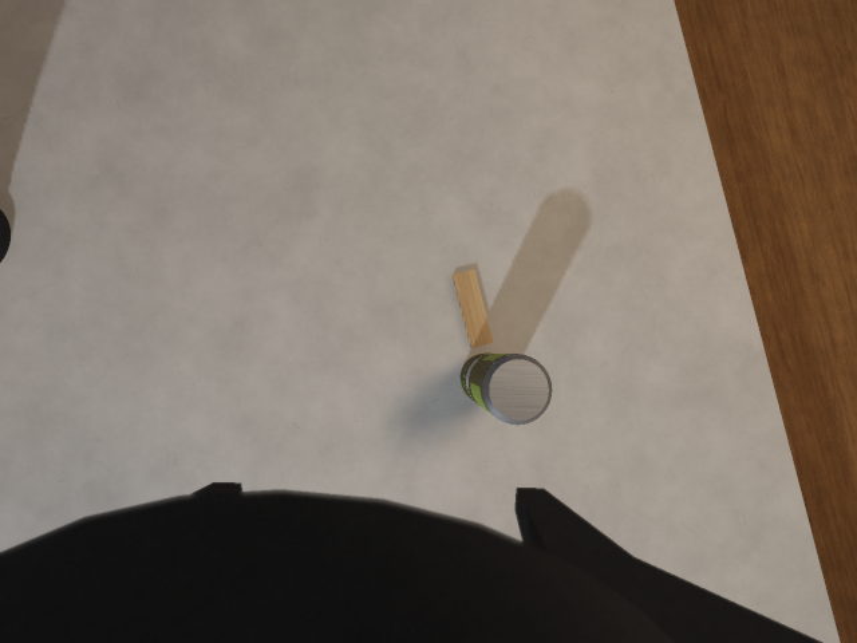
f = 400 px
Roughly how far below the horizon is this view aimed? 85 deg
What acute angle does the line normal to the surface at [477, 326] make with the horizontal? 90 deg
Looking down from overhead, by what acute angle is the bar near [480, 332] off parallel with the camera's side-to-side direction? 76 deg
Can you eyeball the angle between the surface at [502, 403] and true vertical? 89 deg
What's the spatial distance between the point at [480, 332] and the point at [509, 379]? 134 mm
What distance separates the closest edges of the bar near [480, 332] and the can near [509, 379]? 8 mm
